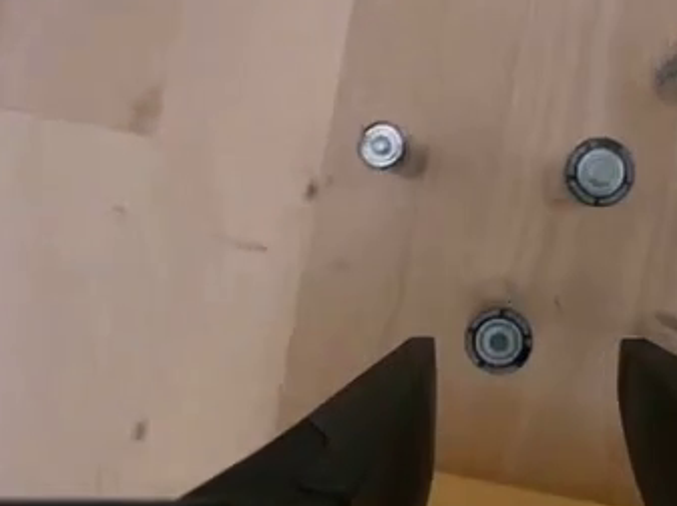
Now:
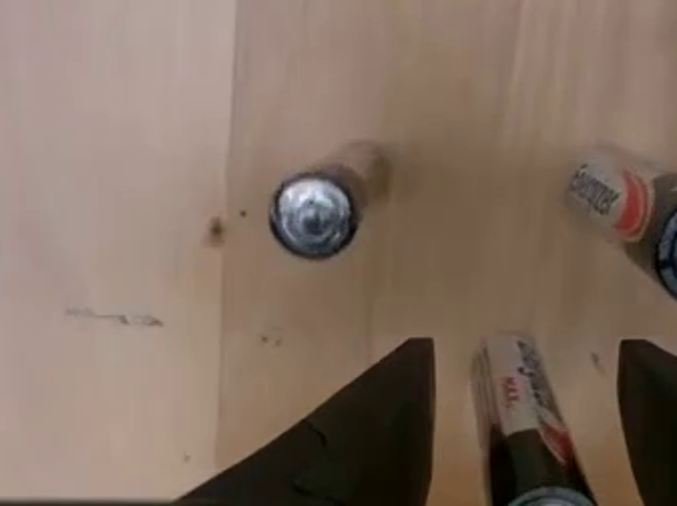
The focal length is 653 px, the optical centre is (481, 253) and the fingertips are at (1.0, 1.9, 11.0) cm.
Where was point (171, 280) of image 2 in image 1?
[278, 220]
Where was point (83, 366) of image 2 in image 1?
[211, 274]
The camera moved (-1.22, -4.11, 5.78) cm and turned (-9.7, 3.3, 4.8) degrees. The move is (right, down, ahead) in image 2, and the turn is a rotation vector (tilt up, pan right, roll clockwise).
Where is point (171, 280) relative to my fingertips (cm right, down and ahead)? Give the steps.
Same point in image 1: (278, 220)
Lens distortion: small
Without the rotation = (278, 220) rotated by (9.7, -3.3, -4.8) degrees = (224, 125)
Disparity in y = 125 - 280 = -155 px
Pixels from centre = 125 - 253 = -128 px
Depth = (focal length · move down - pixels from centre · move ahead) / disparity = (653 · (-4.11) - (-128) · 5.78) / (-155) = (-2683.83 - (-739.84)) / (-155) = -1943.99 / (-155) = 12.5 cm
Right of the camera = (x - centre x) · depth / focal length = (171 - 481) · 12.5 / 653 = -5.9 cm
Down from the camera = (y - centre y) · depth / focal length = (280 - 253) · 12.5 / 653 = 0.5 cm
From the fingertips = (right, down, depth) - fingertips = (-5.9, 0.5, 12.5) - (1.0, 1.9, 11.0) = (-6.9, -1.4, 1.5) cm
If I closed now, would that point be between the fingertips? no
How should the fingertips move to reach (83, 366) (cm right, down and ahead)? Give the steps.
Same point in image 1: (211, 274)
Lens distortion: small
Without the rotation = (211, 274) rotated by (9.7, -3.3, -4.8) degrees = (162, 187)
Disparity in y = 187 - 366 = -179 px
Pixels from centre = 187 - 253 = -66 px
Depth = (focal length · move down - pixels from centre · move ahead) / disparity = (653 · (-4.11) - (-66) · 5.78) / (-179) = (-2683.83 - (-381.48)) / (-179) = -2302.35 / (-179) = 12.9 cm
Right of the camera = (x - centre x) · depth / focal length = (83 - 481) · 12.9 / 653 = -7.9 cm
Down from the camera = (y - centre y) · depth / focal length = (366 - 253) · 12.9 / 653 = 2.2 cm
From the fingertips = (right, down, depth) - fingertips = (-7.9, 2.2, 12.9) - (1.0, 1.9, 11.0) = (-8.9, 0.3, 1.9) cm
If I closed now, would that point be between the fingertips? no
